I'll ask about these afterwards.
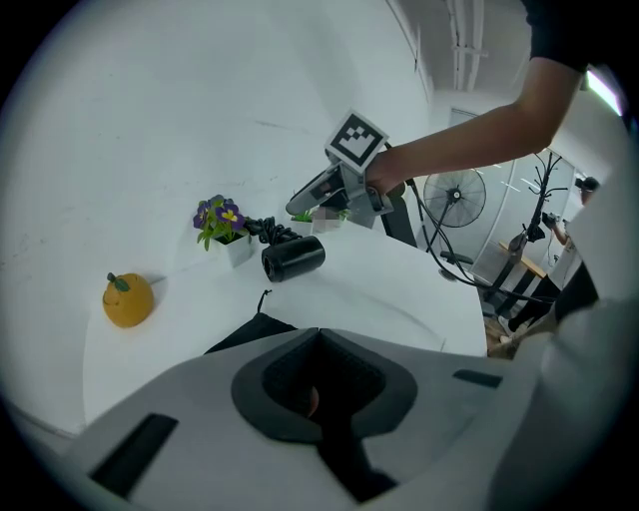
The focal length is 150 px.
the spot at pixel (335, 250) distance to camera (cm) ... 43.5
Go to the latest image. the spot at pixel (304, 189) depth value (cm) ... 22.6
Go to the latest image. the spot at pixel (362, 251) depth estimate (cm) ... 45.1
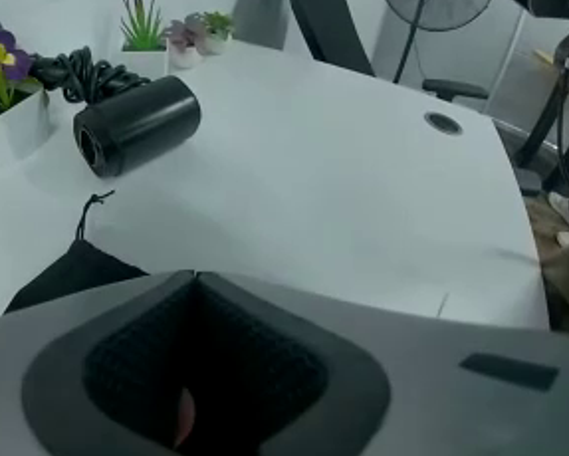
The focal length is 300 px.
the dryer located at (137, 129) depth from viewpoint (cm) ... 23.1
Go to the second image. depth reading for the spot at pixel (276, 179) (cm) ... 31.4
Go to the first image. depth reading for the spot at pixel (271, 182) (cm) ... 36.3
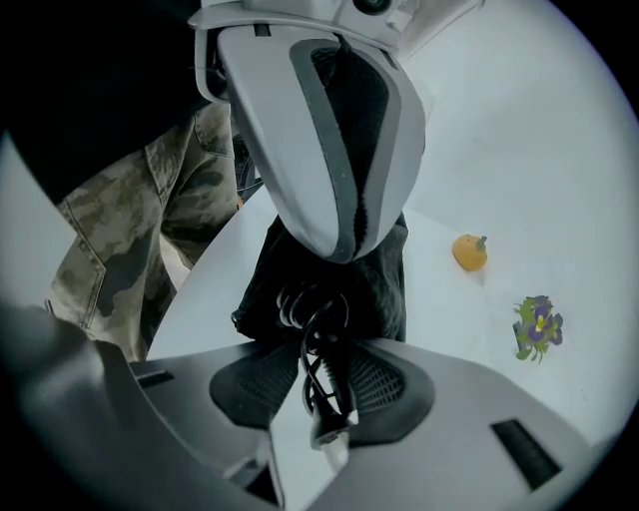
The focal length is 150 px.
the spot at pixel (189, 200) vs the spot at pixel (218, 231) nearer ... spot at pixel (189, 200)
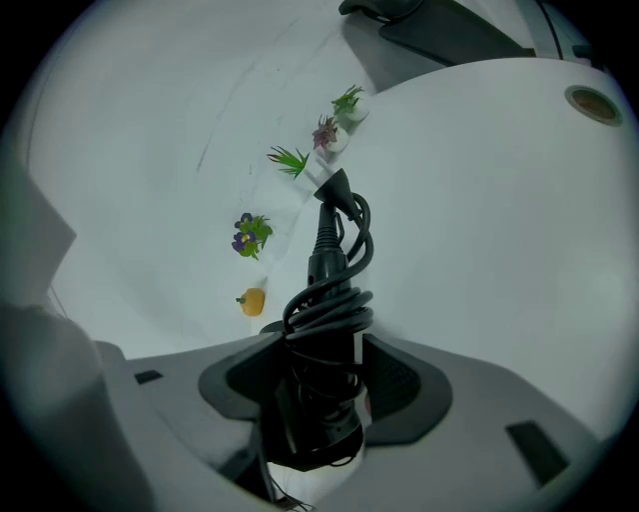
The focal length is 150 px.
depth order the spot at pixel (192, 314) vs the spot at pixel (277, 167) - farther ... spot at pixel (192, 314)
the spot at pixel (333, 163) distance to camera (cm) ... 34.5
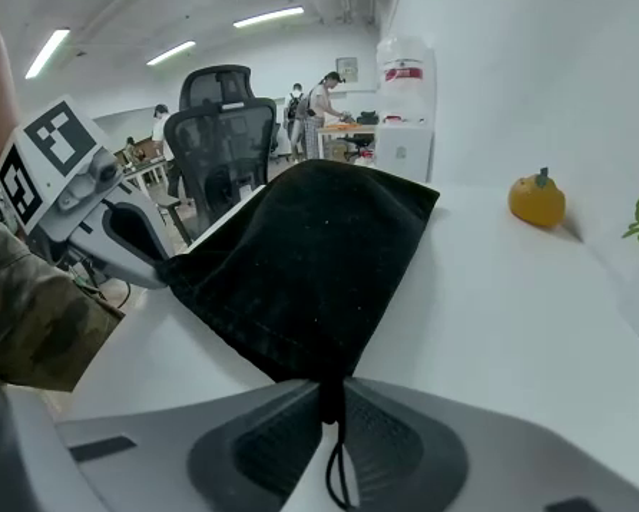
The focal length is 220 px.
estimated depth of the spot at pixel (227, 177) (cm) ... 93.7
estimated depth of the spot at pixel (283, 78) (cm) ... 392.8
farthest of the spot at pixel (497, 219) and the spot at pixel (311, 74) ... spot at pixel (311, 74)
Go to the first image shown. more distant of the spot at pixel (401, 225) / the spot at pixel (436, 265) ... spot at pixel (401, 225)
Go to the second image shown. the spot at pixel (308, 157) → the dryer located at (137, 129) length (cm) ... 19.5
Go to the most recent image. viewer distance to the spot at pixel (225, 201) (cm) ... 100.0
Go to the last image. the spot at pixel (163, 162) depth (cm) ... 320.7
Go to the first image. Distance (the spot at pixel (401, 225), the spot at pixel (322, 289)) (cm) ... 68.2
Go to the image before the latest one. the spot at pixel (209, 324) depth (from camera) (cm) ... 56.0
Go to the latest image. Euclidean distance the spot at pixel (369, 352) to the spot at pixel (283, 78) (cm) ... 549.4
